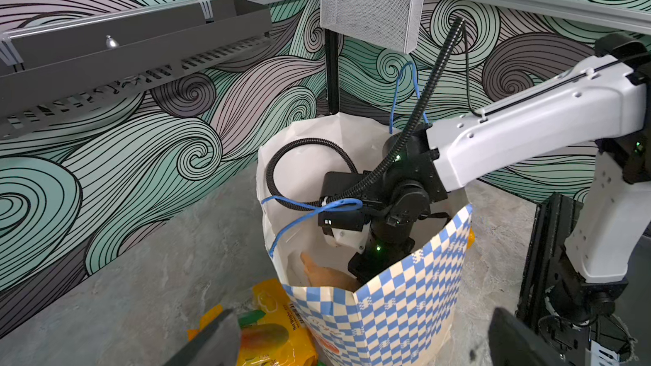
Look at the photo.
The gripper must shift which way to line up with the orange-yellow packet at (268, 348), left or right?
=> left
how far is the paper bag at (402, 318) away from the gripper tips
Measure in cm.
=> 21 cm
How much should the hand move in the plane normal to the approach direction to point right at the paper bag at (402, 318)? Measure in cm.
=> right by 4 cm / down by 17 cm
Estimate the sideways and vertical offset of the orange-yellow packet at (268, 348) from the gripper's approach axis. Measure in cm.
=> left by 13 cm / down by 32 cm
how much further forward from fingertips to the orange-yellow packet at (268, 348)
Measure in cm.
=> 18 cm
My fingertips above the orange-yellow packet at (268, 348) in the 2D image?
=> yes
